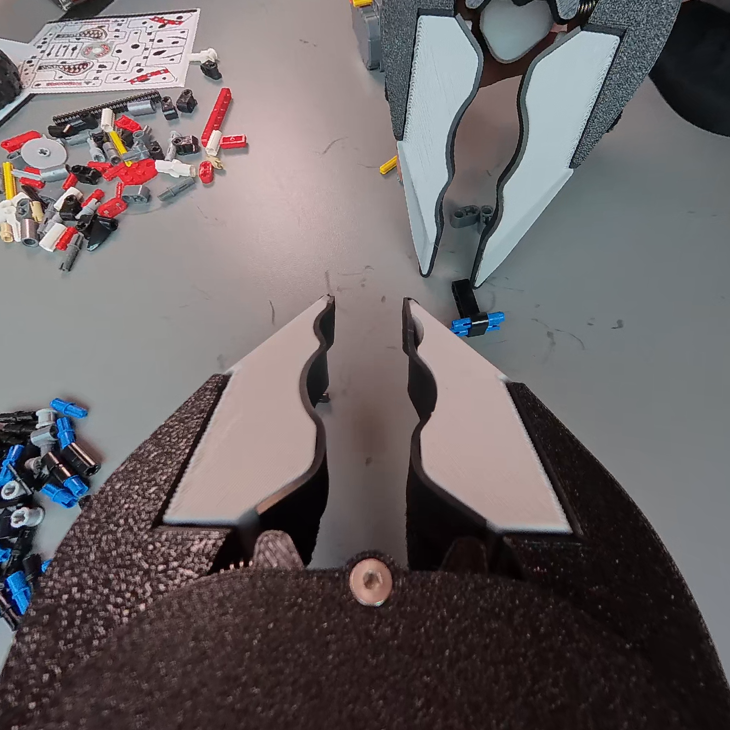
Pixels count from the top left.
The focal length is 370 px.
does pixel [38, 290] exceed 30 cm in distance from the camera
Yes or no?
No
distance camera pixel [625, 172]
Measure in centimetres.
Estimated at 21.1 cm.
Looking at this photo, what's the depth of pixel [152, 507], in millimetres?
Maybe 67 mm.
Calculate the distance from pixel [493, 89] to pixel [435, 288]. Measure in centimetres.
It comes to 16.8 cm.
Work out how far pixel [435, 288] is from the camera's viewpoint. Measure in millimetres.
Roughly 192 mm.
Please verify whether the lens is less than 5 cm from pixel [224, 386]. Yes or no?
No
